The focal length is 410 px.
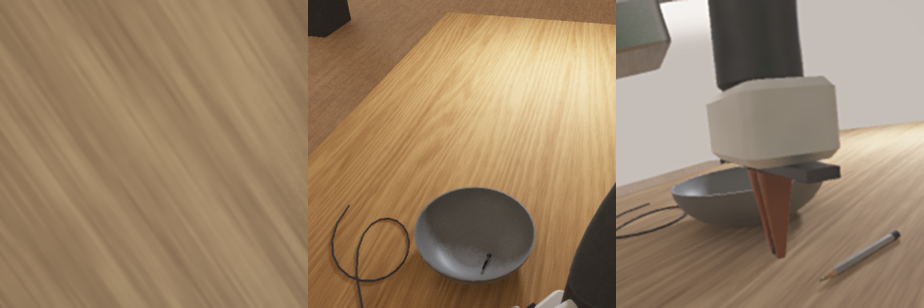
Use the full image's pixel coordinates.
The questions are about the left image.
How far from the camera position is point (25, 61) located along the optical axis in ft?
0.534

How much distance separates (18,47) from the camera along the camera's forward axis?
0.163m

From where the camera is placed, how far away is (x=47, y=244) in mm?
169

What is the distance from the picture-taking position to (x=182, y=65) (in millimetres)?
157

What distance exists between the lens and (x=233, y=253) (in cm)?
16.2

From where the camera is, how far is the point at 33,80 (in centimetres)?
16.3

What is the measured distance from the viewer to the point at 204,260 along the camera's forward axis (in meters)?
0.164

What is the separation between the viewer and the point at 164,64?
0.158 metres
